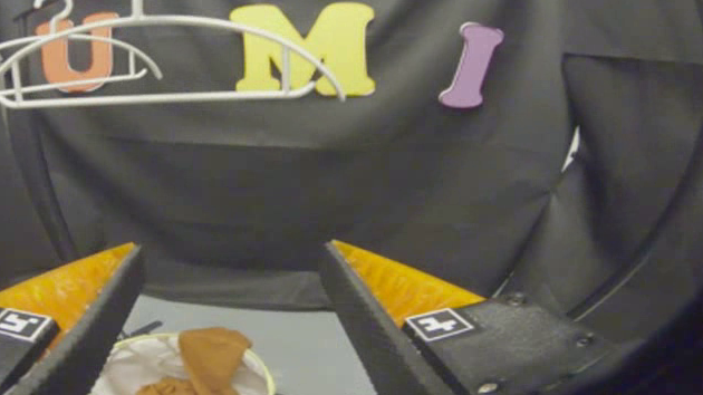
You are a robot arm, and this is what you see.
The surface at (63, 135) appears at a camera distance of 0.808 m.
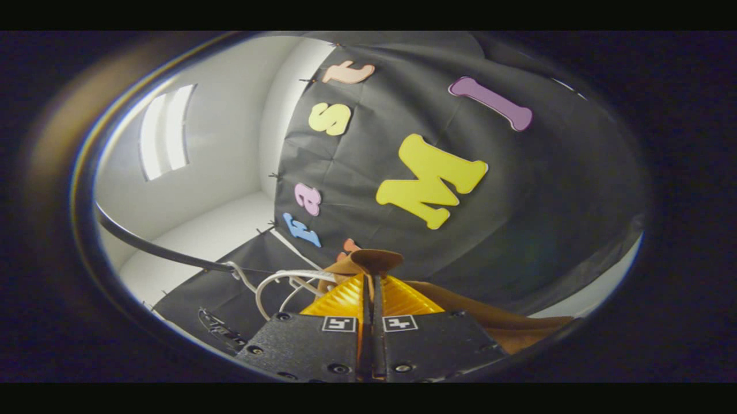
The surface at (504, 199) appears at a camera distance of 0.397 m.
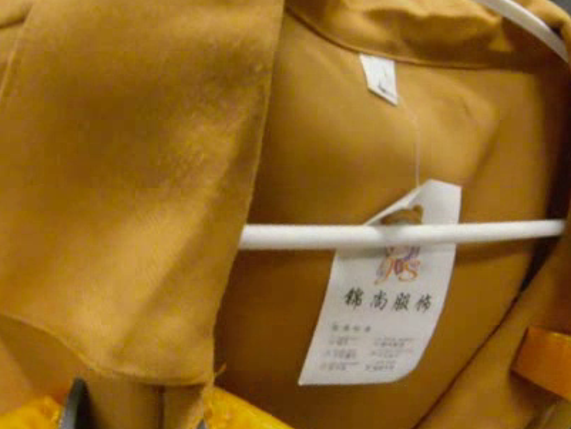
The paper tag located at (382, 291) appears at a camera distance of 0.149 m.
